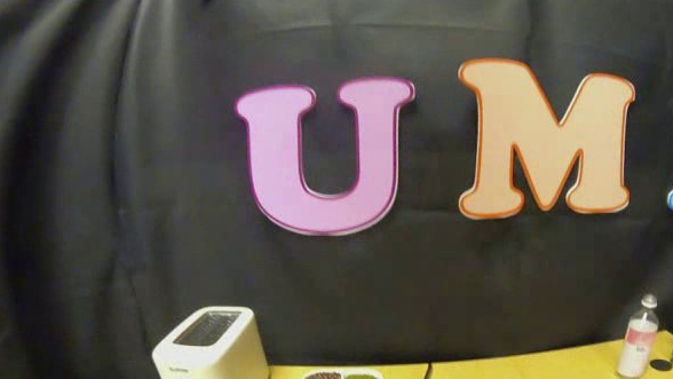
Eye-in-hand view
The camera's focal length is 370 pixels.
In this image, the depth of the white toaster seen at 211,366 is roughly 0.43 m.
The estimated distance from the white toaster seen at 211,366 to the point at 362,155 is 0.43 m.
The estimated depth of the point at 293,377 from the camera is 0.60 m.
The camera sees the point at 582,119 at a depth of 0.54 m.
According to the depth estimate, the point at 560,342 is 0.58 m from the camera.
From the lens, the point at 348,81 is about 0.60 m away.
